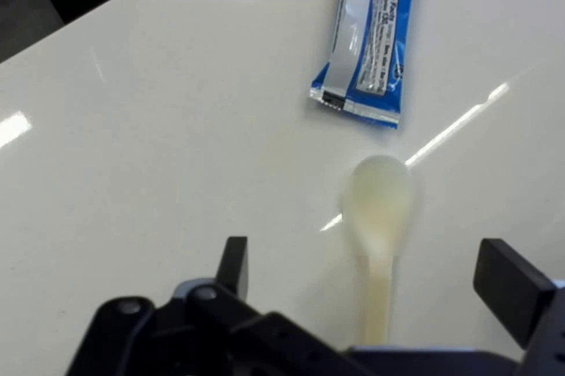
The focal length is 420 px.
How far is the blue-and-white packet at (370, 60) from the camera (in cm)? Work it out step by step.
True span ≈ 4.2 cm
Edge pixels: (329, 57), (404, 64)
Apparent span = √((404 - 329)² + (64 - 57)²) = 75 px
Depth = focal length · true span / apparent span = 420 · 4.2 / 75 = 23.5 cm
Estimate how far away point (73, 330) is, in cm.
19.8
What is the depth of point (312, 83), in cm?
22.5
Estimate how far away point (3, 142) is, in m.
0.206
